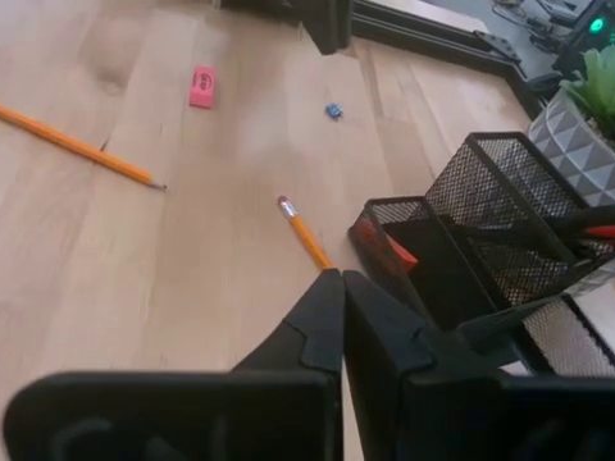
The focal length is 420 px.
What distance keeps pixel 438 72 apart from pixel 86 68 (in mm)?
421

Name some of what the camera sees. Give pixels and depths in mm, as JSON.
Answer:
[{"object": "organizer", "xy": [469, 243], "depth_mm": 297}]

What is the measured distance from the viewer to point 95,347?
21.5 cm

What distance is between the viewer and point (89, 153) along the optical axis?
0.286m

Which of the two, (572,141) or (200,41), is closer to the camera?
(572,141)

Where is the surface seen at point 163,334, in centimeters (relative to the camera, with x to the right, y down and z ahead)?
(-8.1, 5.8, 23.0)

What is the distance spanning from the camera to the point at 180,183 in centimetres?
29.9

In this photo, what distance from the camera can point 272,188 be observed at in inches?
12.81

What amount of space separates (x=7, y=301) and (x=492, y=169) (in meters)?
0.288

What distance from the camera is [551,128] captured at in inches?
11.56

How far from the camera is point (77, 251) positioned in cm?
24.4

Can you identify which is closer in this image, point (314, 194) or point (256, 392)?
point (256, 392)

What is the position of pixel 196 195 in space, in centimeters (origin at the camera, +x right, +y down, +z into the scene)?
(-8.0, -2.5, 29.8)

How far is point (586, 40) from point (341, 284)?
154.11 inches

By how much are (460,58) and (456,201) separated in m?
0.379

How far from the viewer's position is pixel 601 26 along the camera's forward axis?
9.846 feet

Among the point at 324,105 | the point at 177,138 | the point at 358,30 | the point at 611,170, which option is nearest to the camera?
the point at 611,170

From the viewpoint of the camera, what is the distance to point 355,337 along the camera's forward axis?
8.4 cm
